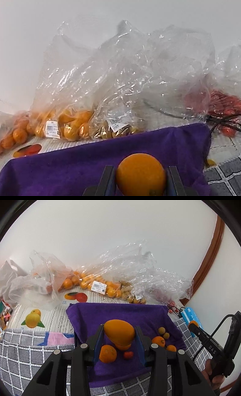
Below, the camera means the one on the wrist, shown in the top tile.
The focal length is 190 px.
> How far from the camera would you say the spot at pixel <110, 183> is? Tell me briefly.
Around 9 centimeters.
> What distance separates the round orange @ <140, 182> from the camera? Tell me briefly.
That's 10 centimeters.
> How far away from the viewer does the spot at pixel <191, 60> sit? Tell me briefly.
Approximately 24 centimeters.
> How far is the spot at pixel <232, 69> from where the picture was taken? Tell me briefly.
I'd estimate 34 centimeters.
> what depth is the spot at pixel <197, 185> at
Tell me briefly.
About 18 centimeters.
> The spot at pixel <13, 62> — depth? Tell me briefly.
It's roughly 45 centimeters from the lens.
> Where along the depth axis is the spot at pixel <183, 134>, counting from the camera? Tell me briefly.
Approximately 28 centimeters.
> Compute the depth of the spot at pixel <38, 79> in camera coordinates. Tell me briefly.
39 centimeters.
